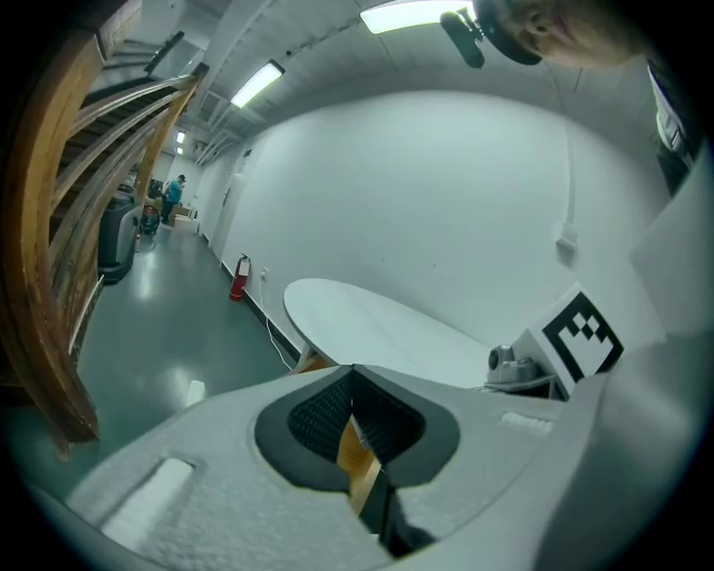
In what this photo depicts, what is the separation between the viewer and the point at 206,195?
10.849 ft

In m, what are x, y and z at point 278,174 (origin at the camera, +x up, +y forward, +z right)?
(1.118, 1.467, -0.787)

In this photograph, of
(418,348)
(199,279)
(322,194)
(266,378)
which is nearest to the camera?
(418,348)

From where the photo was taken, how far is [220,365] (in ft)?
2.64

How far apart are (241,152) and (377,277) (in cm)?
358.1

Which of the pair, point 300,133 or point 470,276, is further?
point 300,133

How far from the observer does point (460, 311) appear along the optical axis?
0.66m

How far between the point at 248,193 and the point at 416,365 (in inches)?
97.93

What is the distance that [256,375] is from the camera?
871 millimetres

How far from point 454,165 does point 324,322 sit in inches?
37.85

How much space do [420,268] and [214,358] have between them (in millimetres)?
1308

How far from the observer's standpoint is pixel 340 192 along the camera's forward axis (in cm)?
103.1

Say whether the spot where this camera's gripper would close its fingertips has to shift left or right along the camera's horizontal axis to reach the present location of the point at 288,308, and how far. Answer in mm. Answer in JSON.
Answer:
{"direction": "left", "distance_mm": 121}

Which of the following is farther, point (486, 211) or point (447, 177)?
point (447, 177)

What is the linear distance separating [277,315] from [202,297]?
855 mm

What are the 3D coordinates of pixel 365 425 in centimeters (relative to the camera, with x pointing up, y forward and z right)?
(-8.7, 8.4, 0.6)

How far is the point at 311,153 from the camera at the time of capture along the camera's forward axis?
122.9 cm

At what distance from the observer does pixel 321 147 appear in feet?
3.85

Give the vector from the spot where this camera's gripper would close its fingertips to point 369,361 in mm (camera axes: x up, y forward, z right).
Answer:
(-59, 115, 13)

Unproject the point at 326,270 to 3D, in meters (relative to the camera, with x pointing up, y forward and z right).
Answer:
(0.080, 1.046, -0.181)

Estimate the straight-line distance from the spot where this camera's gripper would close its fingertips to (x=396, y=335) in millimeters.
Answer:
277

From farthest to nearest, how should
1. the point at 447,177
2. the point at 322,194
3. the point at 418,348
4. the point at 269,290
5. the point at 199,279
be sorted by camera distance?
the point at 199,279, the point at 269,290, the point at 322,194, the point at 447,177, the point at 418,348

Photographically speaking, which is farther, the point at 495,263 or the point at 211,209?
the point at 211,209

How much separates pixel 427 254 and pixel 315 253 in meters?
0.71

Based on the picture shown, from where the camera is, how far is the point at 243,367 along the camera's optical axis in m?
0.88

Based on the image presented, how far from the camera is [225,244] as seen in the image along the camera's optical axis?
202.7 cm

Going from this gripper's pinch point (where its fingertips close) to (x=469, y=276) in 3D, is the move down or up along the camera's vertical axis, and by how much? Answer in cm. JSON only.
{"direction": "up", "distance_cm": 8.4}
